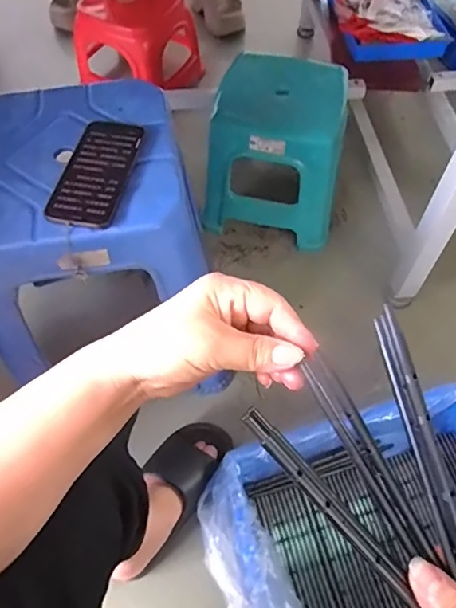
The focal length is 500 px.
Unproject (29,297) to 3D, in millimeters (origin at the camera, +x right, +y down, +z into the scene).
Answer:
(-416, -14, 1057)

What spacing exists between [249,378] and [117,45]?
854 mm

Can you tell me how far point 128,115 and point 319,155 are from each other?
0.369m

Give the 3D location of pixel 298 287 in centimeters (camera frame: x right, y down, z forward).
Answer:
(14.5, -3.5, 102.4)

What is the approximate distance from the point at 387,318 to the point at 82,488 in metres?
0.275

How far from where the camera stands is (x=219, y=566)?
686 millimetres

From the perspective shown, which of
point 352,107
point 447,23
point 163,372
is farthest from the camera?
point 447,23

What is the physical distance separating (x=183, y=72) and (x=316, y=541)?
112.1 centimetres

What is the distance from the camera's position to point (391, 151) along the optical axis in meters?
1.341

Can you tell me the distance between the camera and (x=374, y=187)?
42.63 inches

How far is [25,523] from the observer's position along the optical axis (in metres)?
0.328

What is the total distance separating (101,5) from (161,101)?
0.669 meters

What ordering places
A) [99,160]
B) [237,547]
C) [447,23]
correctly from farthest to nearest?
[447,23]
[237,547]
[99,160]

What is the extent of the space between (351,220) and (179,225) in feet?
2.070

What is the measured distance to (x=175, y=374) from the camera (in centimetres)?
31.2

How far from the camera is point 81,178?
1.921 feet

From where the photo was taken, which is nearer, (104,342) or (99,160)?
(104,342)

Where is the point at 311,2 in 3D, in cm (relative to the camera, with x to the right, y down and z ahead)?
(23.2, -83.7, 136.0)

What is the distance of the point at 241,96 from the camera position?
925 millimetres

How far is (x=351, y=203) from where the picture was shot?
1.136 metres

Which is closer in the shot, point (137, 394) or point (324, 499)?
point (324, 499)

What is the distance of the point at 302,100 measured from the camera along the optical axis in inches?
36.54
